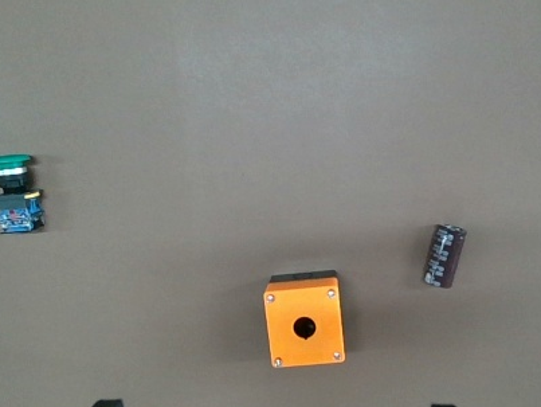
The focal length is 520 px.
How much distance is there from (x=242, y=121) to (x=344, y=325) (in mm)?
243

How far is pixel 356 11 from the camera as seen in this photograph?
1.687 ft

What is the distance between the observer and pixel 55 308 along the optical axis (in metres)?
0.590

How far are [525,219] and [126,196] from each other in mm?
421

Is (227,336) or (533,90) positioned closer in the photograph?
(533,90)

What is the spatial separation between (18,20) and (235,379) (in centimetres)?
43.7

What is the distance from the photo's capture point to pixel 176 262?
569mm

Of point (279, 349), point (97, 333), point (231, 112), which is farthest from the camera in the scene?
point (97, 333)

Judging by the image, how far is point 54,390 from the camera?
1.982ft

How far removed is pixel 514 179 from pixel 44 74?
19.46 inches

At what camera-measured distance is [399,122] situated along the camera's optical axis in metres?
0.524

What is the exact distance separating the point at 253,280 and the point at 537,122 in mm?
338

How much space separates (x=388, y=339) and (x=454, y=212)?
0.155m

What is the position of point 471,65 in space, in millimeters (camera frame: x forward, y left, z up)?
(509, -201, 138)

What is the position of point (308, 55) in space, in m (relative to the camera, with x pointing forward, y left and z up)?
(0.525, -0.039, 0.147)

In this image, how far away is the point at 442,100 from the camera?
0.516 meters

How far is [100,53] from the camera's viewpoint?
1.794 ft

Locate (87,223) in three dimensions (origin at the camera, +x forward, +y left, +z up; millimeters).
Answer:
(573, 194, -22)

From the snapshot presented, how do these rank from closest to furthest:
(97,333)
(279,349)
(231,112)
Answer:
(279,349) < (231,112) < (97,333)

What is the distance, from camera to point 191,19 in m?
0.532

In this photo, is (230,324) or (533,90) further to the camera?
(230,324)

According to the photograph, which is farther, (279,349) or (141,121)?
(141,121)

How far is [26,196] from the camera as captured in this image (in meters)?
0.546
